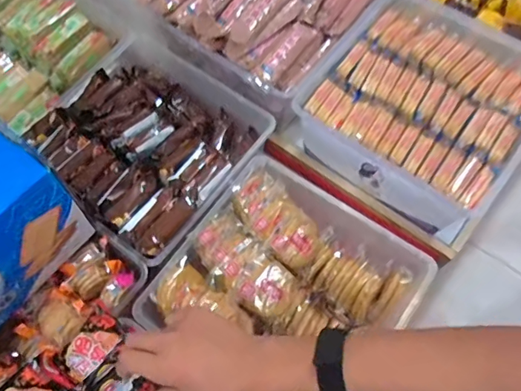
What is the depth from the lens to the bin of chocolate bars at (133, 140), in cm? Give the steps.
Edges: (211, 77), (90, 218)
True size parallel to the image plane ≈ 27.8 cm
Size in the image = √((211 − 90)² + (218 − 77)²) = 186 px
Focal length ≈ 470 px
Distance = focal length × true size ÷ size in the image = 470 × 27.8 ÷ 186 = 70.2 cm
